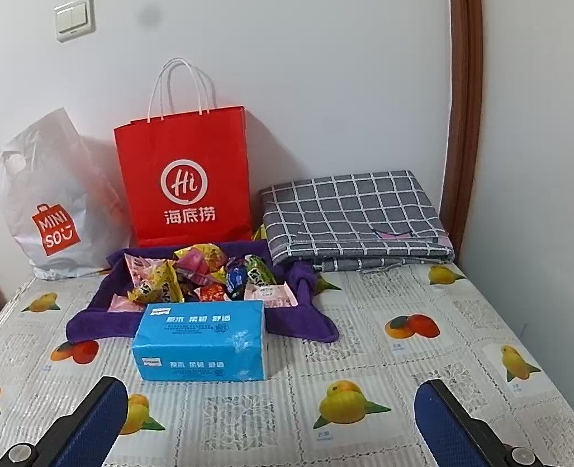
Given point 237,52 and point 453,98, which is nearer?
point 237,52

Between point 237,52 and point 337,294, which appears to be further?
point 237,52

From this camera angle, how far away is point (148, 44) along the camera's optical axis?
1.845 ft

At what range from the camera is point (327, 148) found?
0.712 meters

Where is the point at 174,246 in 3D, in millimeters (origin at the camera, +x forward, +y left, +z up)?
(622, 210, -22)

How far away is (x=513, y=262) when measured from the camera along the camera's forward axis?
58.1 centimetres

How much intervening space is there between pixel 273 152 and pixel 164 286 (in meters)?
0.360

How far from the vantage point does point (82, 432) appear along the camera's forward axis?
0.220 ft

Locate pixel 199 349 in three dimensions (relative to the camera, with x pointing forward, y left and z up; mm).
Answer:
(354, 96, -126)

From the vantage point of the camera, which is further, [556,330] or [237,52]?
[237,52]

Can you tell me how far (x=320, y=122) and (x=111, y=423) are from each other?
678 millimetres

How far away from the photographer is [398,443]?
0.934 feet

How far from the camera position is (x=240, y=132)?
1.862 ft

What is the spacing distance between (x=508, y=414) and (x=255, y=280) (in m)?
0.399

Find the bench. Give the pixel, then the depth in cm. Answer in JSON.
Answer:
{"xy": [461, 344], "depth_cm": 40.8}

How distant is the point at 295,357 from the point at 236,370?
0.270ft

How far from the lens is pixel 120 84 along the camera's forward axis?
0.588m

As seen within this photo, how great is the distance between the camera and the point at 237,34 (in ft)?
1.911
